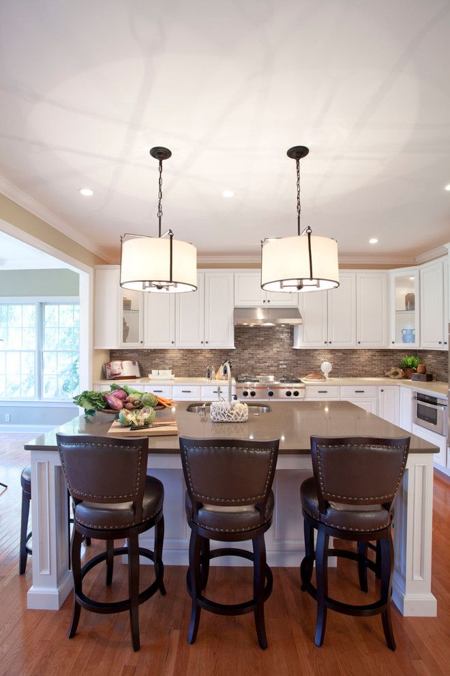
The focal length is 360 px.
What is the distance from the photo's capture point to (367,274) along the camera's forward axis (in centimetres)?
515

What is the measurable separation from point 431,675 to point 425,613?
14.5 inches

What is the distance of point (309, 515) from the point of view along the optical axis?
1.82 meters

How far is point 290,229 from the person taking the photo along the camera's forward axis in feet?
13.5

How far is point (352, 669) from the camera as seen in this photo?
1.59 m

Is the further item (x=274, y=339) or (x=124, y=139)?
(x=274, y=339)

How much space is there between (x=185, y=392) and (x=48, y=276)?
3067mm

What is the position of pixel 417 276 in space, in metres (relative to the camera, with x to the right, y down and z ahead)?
(2.58, -0.83, 4.83)

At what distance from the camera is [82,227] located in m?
4.05

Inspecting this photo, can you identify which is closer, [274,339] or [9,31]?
[9,31]

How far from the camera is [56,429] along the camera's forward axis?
8.00ft

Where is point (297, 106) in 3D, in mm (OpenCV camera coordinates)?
(395, -1258, 1962)

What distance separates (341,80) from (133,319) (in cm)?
396

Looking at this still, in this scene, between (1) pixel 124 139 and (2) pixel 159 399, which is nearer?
(1) pixel 124 139

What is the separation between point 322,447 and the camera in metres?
1.61

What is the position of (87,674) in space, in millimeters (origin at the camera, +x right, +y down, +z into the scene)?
(-593, 1452, 1558)

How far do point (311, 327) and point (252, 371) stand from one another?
109cm

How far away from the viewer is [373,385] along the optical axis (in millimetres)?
4816

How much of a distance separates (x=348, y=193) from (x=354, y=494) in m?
2.49

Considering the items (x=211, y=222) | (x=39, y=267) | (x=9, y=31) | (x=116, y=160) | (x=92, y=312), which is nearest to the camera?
(x=9, y=31)

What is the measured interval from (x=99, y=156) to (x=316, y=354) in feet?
13.1

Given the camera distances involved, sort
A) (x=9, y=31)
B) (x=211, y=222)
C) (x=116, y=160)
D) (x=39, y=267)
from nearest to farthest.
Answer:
1. (x=9, y=31)
2. (x=116, y=160)
3. (x=211, y=222)
4. (x=39, y=267)

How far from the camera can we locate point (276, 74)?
5.65 feet
